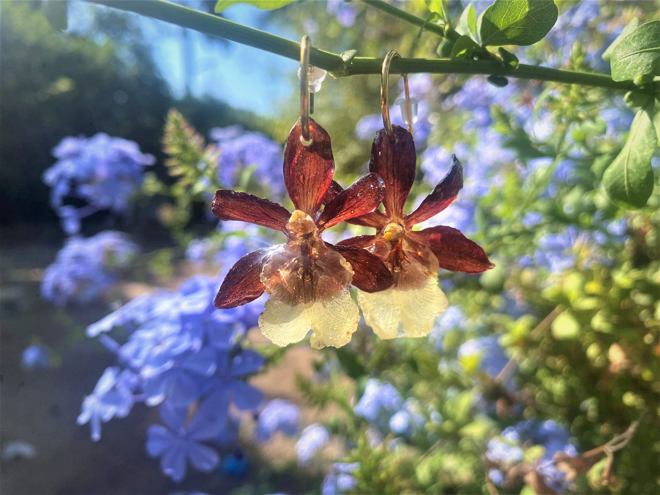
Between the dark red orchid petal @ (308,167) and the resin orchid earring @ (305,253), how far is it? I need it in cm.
1.6 cm
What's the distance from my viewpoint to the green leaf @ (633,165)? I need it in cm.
10.7 cm
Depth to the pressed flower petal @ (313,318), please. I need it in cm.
8.8 cm
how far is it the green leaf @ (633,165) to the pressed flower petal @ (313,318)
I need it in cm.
8.1 cm
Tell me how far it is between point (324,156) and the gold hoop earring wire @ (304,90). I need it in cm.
1.3 cm
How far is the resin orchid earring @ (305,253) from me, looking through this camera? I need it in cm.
9.0 cm
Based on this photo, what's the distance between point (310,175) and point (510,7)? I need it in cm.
5.3 cm
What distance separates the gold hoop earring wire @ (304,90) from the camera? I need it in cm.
8.3 cm
